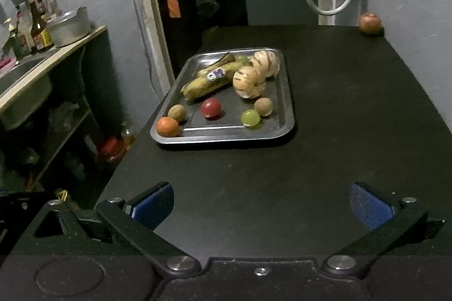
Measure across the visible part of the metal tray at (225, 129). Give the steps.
True size ~ 20.5 cm
Edge pixels: (165, 99), (290, 92)
Size in pixels = sqrt((290 - 165)**2 + (99 - 92)**2) = 125 px
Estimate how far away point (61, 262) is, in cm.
4.5
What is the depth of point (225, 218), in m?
0.267
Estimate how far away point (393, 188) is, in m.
0.278
